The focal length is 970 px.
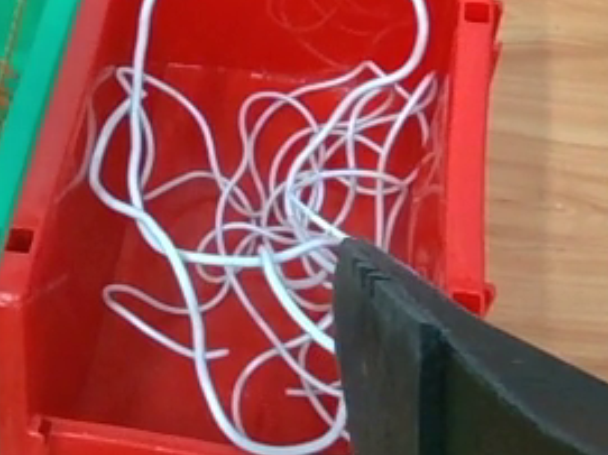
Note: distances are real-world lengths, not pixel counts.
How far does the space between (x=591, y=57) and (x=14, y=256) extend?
0.225 meters

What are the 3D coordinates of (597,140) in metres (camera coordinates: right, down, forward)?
(0.099, -0.031, 0.348)

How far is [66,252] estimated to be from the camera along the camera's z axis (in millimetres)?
266

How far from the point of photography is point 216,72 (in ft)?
1.168

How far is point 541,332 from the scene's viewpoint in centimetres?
31.8

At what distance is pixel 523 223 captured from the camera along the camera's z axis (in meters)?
0.335

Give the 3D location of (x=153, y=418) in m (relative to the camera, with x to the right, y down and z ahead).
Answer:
(-0.047, 0.059, 0.301)

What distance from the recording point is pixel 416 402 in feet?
0.362

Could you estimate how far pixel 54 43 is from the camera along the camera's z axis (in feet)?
0.905

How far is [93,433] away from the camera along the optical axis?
257 mm

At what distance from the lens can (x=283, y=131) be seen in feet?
1.133

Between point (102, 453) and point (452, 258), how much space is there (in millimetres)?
104

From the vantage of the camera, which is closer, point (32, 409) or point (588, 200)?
point (32, 409)

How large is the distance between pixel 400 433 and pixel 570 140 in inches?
9.83

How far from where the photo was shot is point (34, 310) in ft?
0.813

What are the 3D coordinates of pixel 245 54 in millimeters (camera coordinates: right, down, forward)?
(-22, -63, 349)

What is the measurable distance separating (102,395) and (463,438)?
224mm

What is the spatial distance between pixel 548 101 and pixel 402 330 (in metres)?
0.257

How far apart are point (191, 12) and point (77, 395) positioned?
0.439 ft
